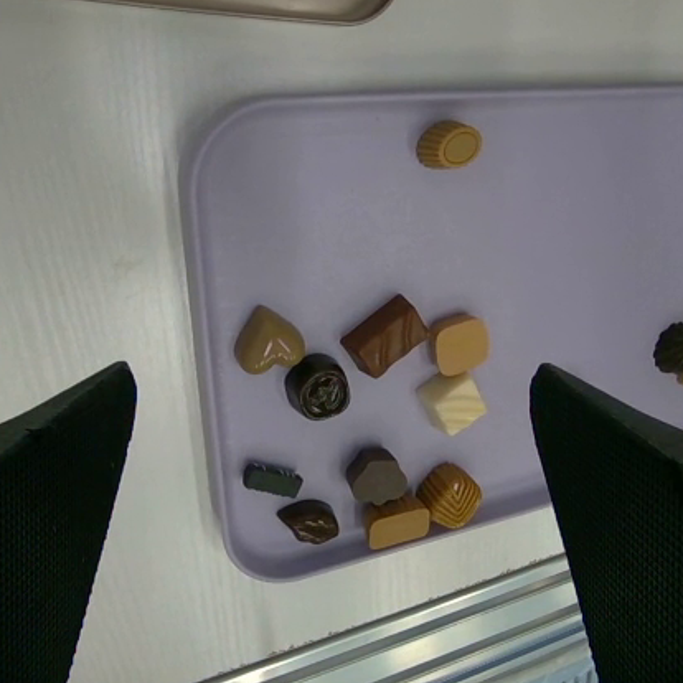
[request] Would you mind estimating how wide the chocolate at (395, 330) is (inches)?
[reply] The span of the chocolate at (395, 330) from edge to edge is 0.9 inches.
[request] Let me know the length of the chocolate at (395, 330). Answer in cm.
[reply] Based on the photo, the length of the chocolate at (395, 330) is estimated at 3.5 centimetres.
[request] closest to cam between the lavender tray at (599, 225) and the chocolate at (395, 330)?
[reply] Of the two, the lavender tray at (599, 225) and the chocolate at (395, 330), the one nearest the camera is the chocolate.
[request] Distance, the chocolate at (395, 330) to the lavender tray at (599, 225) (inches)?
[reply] The distance of the chocolate at (395, 330) from the lavender tray at (599, 225) is about 4.9 inches.
